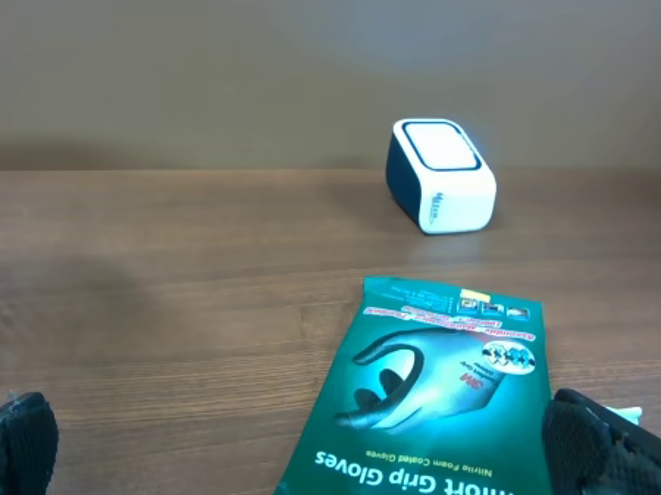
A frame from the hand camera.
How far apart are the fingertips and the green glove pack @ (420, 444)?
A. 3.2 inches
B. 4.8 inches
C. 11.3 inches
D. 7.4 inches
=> D. 7.4 inches
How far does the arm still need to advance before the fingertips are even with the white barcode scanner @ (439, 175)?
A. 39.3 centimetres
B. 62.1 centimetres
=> A. 39.3 centimetres
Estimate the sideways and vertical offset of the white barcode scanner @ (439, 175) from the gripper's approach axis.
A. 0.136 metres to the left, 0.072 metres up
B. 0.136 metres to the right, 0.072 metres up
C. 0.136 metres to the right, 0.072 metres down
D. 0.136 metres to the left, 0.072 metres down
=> C. 0.136 metres to the right, 0.072 metres down
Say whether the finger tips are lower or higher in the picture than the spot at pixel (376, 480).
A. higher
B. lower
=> A. higher
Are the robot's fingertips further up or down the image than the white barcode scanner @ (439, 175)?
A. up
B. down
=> B. down
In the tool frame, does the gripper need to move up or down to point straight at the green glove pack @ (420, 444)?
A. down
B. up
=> A. down
